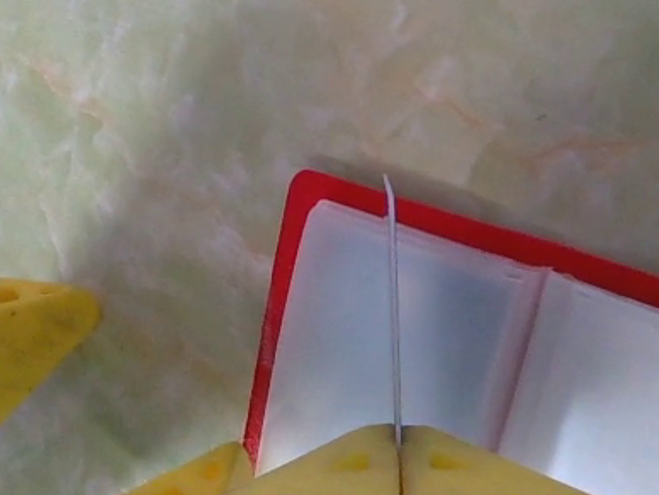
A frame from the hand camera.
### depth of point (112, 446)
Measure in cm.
26 cm

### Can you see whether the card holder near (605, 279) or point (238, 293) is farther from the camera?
point (238, 293)

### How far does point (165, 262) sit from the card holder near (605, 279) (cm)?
15 cm

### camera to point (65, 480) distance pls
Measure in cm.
27 cm

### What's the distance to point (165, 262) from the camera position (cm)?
23 cm

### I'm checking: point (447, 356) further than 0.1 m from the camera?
yes

